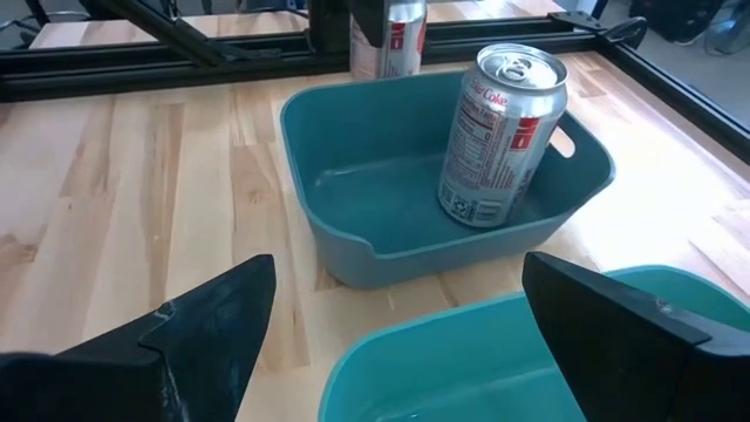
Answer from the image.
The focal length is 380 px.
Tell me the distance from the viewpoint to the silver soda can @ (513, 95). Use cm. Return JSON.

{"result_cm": 22.0}

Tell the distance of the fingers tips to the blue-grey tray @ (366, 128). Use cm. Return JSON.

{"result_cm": 22.5}

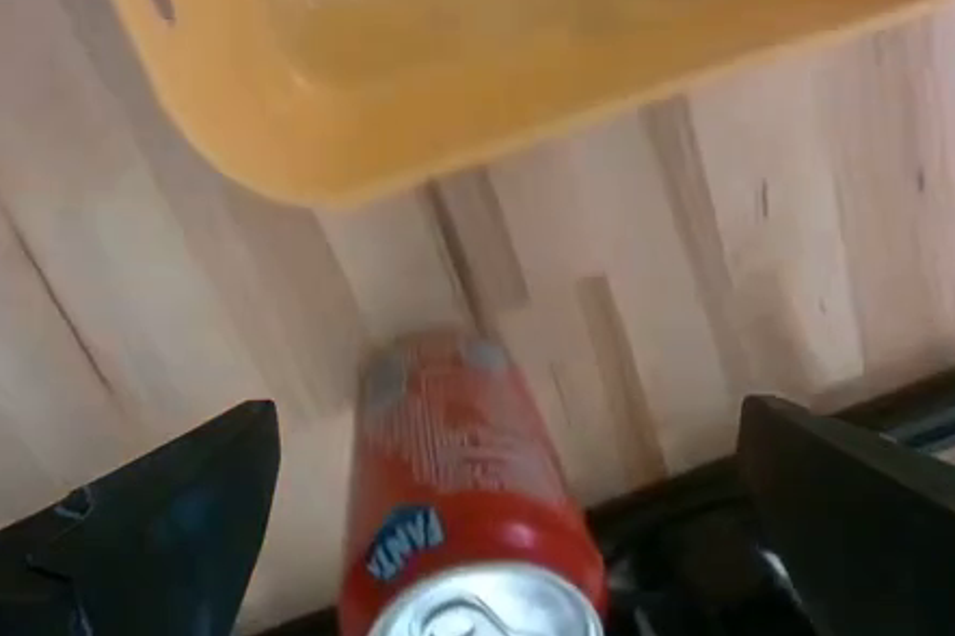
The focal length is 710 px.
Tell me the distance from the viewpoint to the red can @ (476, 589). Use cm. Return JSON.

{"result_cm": 15.4}

